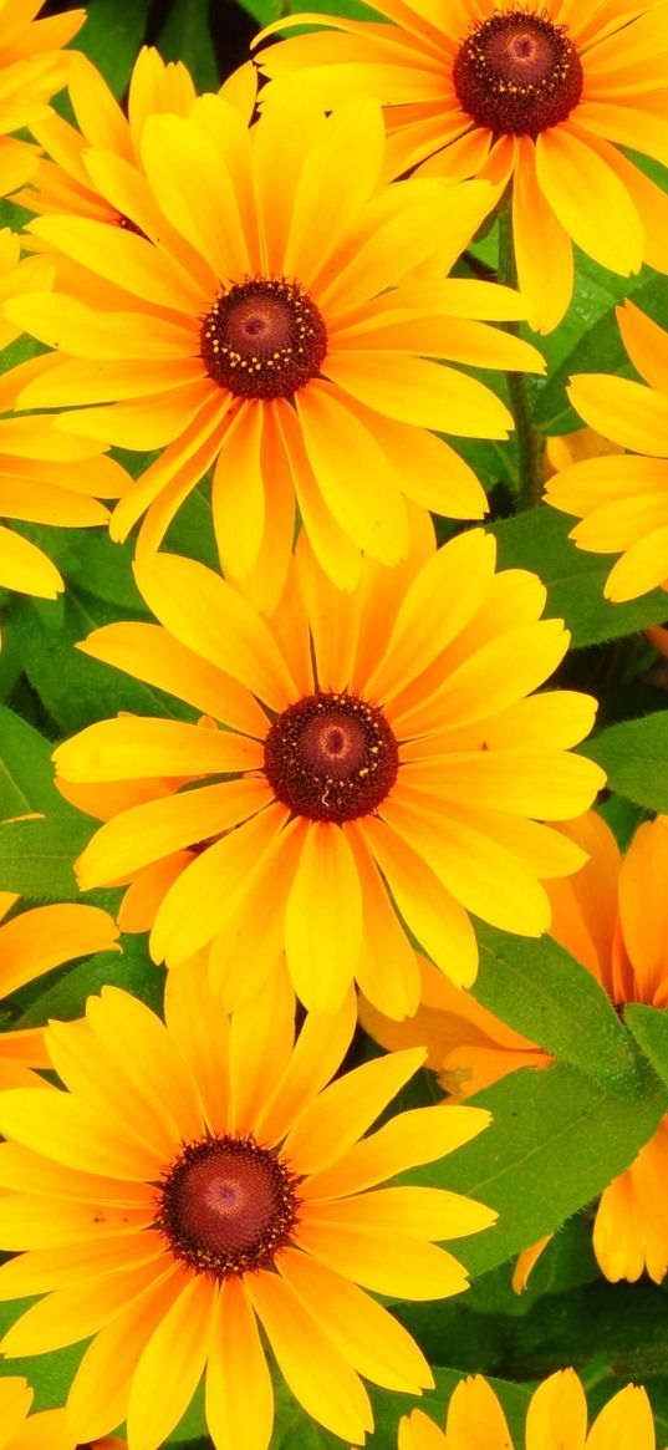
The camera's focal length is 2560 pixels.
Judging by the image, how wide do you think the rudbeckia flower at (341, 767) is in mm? 71 millimeters
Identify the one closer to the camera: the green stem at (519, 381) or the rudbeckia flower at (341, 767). the rudbeckia flower
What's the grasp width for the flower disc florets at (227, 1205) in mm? 19 millimeters
